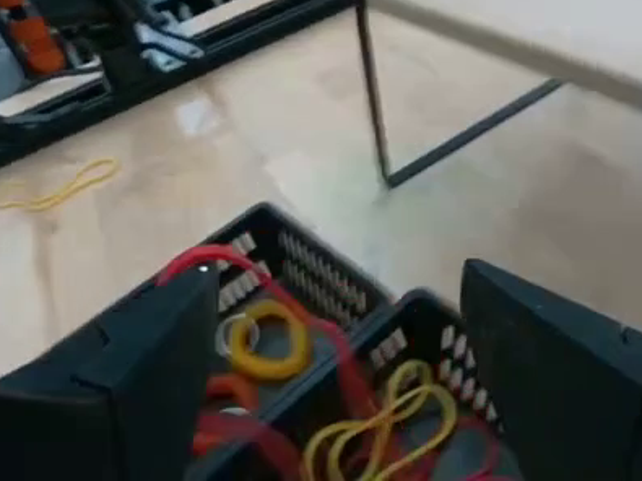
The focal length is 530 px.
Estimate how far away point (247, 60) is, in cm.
59.7
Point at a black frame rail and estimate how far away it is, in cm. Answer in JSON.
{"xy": [394, 177], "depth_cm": 38.6}
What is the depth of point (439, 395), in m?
0.249
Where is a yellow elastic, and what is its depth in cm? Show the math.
Position in the image: (260, 368)
Edge pixels: (229, 339), (309, 339)
Size in pixels = 309 - 229 = 80 px
Physical size ~ 4.7 cm
Depth = focal length * physical size / size in pixels = 530 * 4.7 / 80 = 31.1 cm
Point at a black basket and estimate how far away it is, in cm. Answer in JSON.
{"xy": [416, 332], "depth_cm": 24.7}
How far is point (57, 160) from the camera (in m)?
0.541
